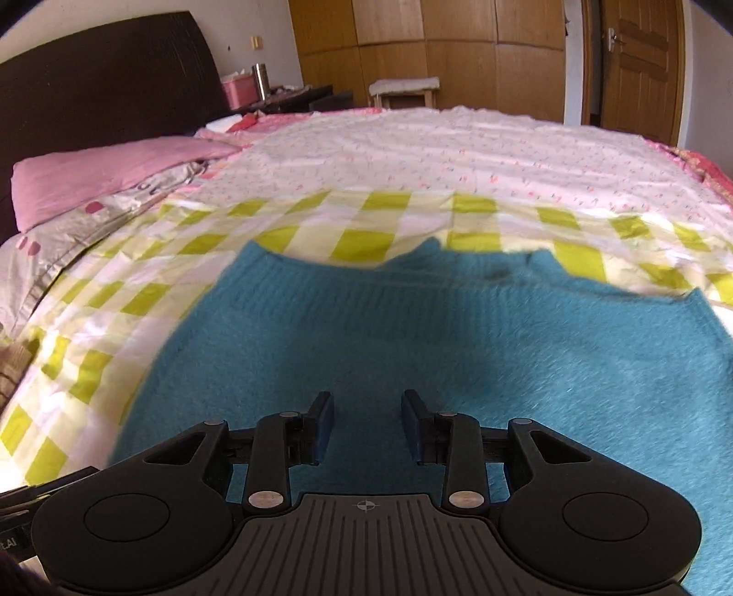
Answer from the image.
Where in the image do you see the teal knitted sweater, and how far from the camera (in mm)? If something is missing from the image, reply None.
x=458, y=348, 184 mm
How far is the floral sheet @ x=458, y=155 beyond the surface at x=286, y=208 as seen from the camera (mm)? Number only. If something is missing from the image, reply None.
92
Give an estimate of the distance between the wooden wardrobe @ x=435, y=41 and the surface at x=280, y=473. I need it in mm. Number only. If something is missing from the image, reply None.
2191
